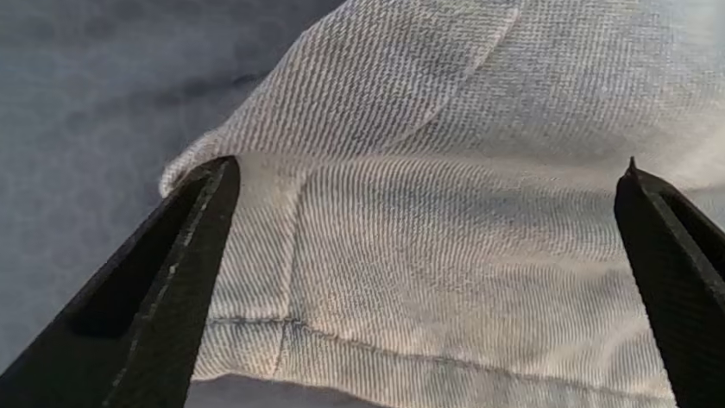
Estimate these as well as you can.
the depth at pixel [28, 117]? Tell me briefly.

In camera coordinates, pixel [28, 117] has a depth of 13.0 cm.

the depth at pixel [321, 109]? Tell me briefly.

In camera coordinates, pixel [321, 109] has a depth of 12.5 cm.

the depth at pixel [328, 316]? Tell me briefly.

In camera coordinates, pixel [328, 316] has a depth of 15.1 cm.

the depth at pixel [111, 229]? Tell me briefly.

In camera coordinates, pixel [111, 229] has a depth of 13.8 cm.

